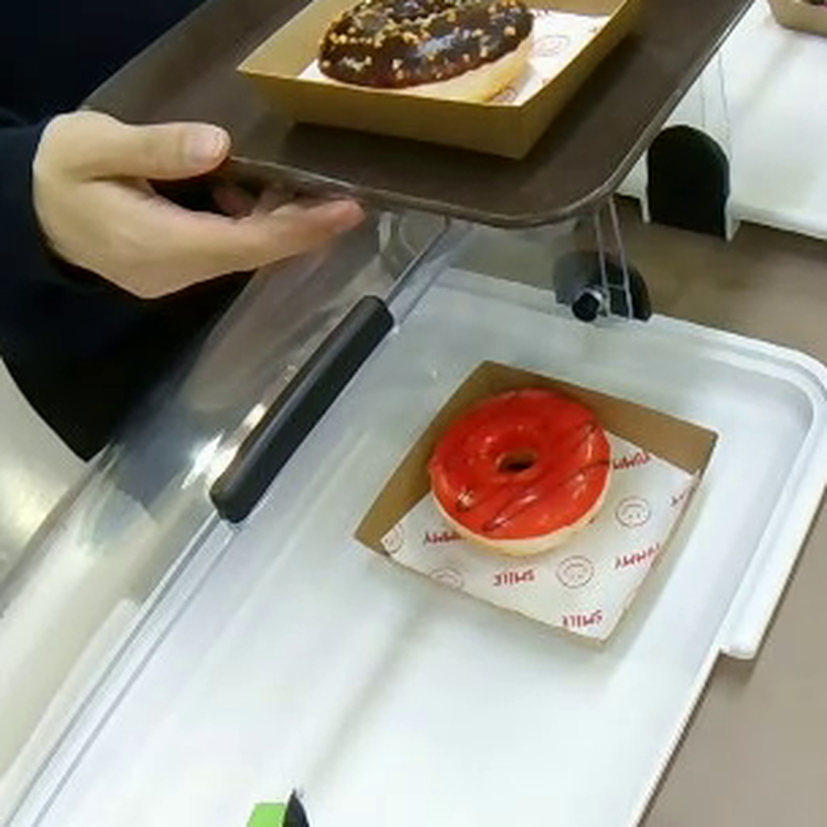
- When a scanner sweeps this picture from top to bottom, does it reach the red donut near (519, 470) later than the dark sprinkled donut near (424, 31)?
- Yes
- Cutting away the image from the top down, is the dark sprinkled donut near (424, 31) gone before the red donut near (519, 470)?
- Yes
